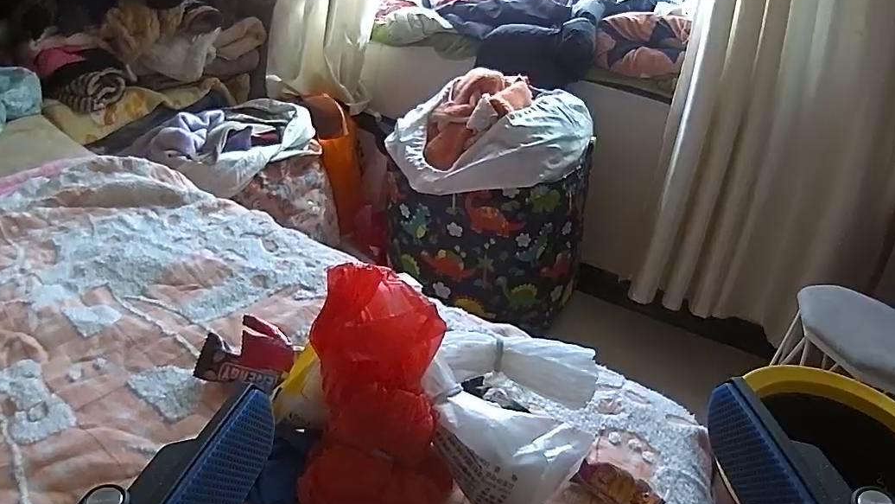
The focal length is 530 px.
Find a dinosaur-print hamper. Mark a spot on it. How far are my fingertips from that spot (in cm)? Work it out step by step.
Where the fingertips would meet: pixel (481, 386), depth ≈ 13.1 cm
Dinosaur-print hamper: pixel (495, 252), depth ≈ 124.1 cm
Forward = object depth − fingertip depth = 124.1 − 13.1 = 111.0 cm
Right of the fingertips ≈ 3.0 cm
Down from the fingertips ≈ -2.3 cm
Total distance = √(forward² + right² + down²) = √(111.0² + 3.0² + (-2.3)²) = 111.1 cm
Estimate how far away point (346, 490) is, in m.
0.229
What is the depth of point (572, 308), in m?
1.523
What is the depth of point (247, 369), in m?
0.317
